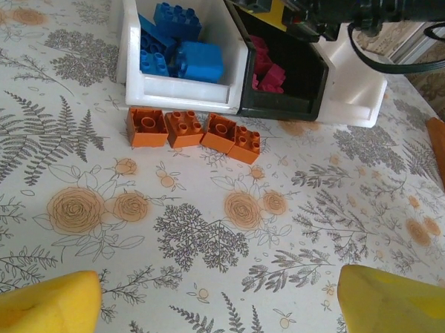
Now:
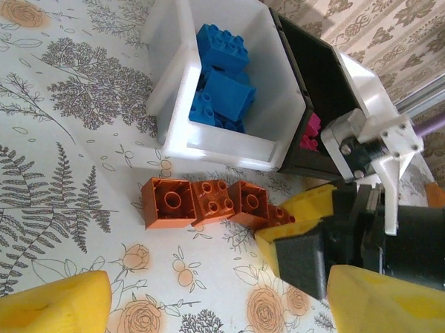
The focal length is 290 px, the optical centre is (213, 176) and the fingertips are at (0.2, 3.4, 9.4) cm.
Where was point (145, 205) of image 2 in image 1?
[129, 132]
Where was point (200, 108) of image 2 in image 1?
[153, 64]
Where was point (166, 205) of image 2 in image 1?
[143, 125]
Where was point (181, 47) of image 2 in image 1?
[124, 14]
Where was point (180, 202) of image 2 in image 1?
[154, 124]
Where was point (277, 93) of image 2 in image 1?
[226, 46]
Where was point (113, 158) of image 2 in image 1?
[103, 104]
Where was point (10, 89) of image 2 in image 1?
[24, 64]
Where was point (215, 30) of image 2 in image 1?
[166, 6]
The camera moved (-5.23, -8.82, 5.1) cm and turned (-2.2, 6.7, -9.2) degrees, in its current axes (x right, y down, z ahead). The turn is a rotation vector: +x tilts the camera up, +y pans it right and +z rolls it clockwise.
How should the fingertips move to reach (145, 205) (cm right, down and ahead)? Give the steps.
Match in image 1: (129, 132)
Lens distortion: small
Corrected for the turn = (129, 132) rotated by (2.2, -6.7, 9.2) degrees = (100, 102)
Shift in y = 102 - 205 = -103 px
Pixels from centre = 102 - 176 = -74 px
Depth = (focal length · move down - pixels from centre · move ahead) / shift = (290 · (-8.82) - (-74) · 5.1) / (-103) = (-2557.8 - (-377.4)) / (-103) = -2180.4 / (-103) = 21.2 cm
Right of the camera = (x - centre x) · depth / focal length = (145 - 213) · 21.2 / 290 = -5.0 cm
Down from the camera = (y - centre y) · depth / focal length = (205 - 176) · 21.2 / 290 = 2.1 cm
From the fingertips = (right, down, depth) - fingertips = (-5.0, 2.1, 21.2) - (0.2, 3.4, 9.4) = (-5.2, -1.3, 11.8) cm
Is that point where the fingertips would close? no
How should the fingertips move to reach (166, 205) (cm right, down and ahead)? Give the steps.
Match in image 1: (143, 125)
Lens distortion: small
Corrected for the turn = (143, 125) rotated by (2.2, -6.7, 9.2) degrees = (116, 98)
Shift in y = 98 - 205 = -107 px
Pixels from centre = 98 - 176 = -78 px
Depth = (focal length · move down - pixels from centre · move ahead) / shift = (290 · (-8.82) - (-78) · 5.1) / (-107) = (-2557.8 - (-397.8)) / (-107) = -2160 / (-107) = 20.2 cm
Right of the camera = (x - centre x) · depth / focal length = (166 - 213) · 20.2 / 290 = -3.3 cm
Down from the camera = (y - centre y) · depth / focal length = (205 - 176) · 20.2 / 290 = 2.0 cm
From the fingertips = (right, down, depth) - fingertips = (-3.3, 2.0, 20.2) - (0.2, 3.4, 9.4) = (-3.5, -1.4, 10.8) cm
Is that point where the fingertips would close? no
